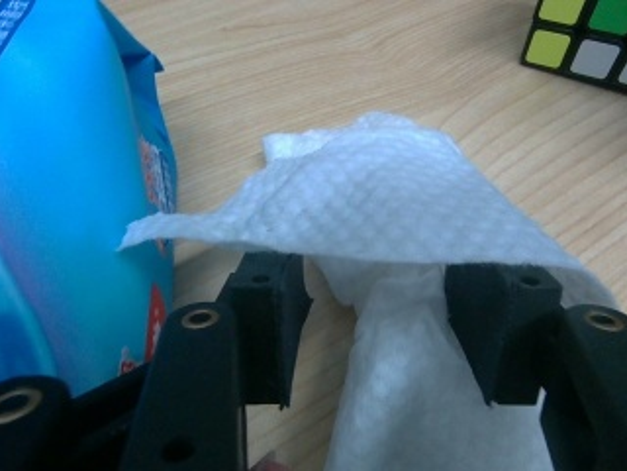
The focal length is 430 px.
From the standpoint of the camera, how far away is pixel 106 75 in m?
0.10

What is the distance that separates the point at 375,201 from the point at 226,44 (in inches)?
5.80

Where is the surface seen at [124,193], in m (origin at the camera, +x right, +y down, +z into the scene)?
(-0.040, -0.009, 0.092)

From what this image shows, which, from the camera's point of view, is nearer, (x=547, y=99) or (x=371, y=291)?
(x=371, y=291)

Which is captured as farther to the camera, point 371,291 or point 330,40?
point 330,40

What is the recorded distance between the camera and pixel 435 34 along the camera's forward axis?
0.641ft

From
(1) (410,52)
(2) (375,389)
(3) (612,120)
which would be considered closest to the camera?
(2) (375,389)

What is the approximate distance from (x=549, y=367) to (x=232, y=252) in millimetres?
93

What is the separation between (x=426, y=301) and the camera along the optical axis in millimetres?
96

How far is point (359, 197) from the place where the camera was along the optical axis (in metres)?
0.08

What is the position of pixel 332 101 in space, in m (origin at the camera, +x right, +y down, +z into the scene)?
(0.008, -0.054, 0.171)

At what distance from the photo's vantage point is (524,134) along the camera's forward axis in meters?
0.16

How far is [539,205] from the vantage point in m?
0.14

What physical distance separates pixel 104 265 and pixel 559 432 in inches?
3.28

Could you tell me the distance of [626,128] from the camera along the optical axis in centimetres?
16.0

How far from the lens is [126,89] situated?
4.18 inches

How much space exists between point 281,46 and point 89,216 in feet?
0.46
